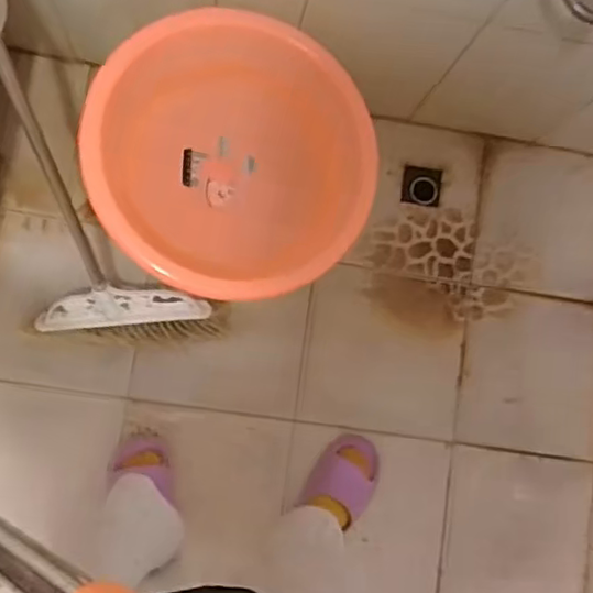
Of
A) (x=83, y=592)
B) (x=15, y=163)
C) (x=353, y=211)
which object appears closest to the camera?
(x=83, y=592)

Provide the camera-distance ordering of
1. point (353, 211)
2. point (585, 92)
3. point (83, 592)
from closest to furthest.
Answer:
1. point (83, 592)
2. point (353, 211)
3. point (585, 92)

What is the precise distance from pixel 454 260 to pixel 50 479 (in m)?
0.79

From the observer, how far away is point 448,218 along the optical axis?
4.259ft

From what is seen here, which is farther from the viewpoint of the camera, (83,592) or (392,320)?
(392,320)

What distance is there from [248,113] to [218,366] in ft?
1.47

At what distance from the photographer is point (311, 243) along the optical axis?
90.5 cm

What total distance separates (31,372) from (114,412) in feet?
0.50

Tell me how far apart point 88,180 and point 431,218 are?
68.2 centimetres

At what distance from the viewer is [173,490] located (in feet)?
3.94

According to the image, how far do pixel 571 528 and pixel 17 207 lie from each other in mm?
1101

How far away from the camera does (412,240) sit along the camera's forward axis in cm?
130.4

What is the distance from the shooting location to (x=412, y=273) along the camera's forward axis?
4.273 feet

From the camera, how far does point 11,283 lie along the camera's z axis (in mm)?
1187

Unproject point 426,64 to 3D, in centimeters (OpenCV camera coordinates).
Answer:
(19.5, -34.9, 109.1)

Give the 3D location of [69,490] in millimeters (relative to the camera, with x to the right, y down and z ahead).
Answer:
(-376, 321, 1192)

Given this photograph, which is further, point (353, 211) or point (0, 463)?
point (0, 463)

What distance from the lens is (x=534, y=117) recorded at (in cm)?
119.9

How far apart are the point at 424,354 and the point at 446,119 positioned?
0.41m

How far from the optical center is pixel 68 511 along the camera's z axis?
1188mm

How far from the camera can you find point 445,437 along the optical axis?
1.26 m

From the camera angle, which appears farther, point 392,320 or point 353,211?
point 392,320

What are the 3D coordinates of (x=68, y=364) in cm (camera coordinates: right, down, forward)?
(-37.8, 11.3, 119.4)
